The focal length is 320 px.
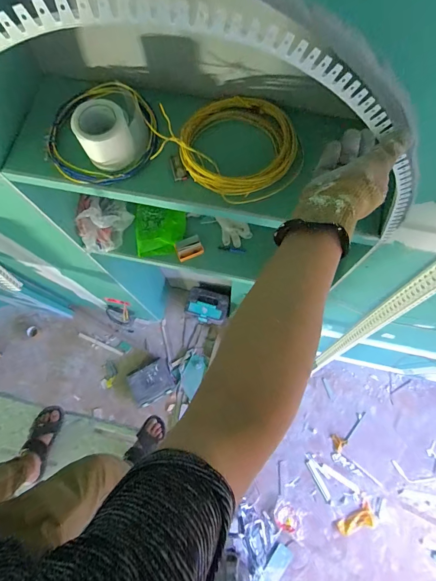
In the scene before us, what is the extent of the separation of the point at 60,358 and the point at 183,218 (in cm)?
192.6

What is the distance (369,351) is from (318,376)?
480 mm

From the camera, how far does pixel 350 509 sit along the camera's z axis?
2.184 metres

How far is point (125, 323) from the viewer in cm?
256.6

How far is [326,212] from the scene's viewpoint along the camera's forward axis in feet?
1.129

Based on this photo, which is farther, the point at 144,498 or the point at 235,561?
the point at 235,561

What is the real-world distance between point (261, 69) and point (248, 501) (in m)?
2.485

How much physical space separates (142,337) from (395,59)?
94.59 inches

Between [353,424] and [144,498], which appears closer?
[144,498]

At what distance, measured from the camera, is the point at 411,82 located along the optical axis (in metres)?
0.376

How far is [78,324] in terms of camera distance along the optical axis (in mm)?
2581

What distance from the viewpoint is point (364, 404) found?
2.425 meters

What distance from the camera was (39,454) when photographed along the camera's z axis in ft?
3.818

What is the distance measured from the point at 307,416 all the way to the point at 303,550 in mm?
834

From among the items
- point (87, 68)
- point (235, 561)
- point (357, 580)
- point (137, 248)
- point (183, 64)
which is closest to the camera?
point (183, 64)

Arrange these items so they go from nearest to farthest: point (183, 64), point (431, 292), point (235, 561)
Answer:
point (431, 292) < point (183, 64) < point (235, 561)

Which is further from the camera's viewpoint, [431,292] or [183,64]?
[183,64]

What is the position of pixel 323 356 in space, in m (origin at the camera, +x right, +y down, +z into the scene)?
(0.396, 0.250, 1.193)

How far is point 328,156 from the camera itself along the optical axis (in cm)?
43.7

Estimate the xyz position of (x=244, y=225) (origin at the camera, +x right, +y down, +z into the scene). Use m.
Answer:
(0.097, -0.239, 1.174)

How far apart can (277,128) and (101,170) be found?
431mm

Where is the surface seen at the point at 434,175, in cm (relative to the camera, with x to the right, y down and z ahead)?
(33.1, -17.7, 48.8)

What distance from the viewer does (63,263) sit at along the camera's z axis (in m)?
1.451
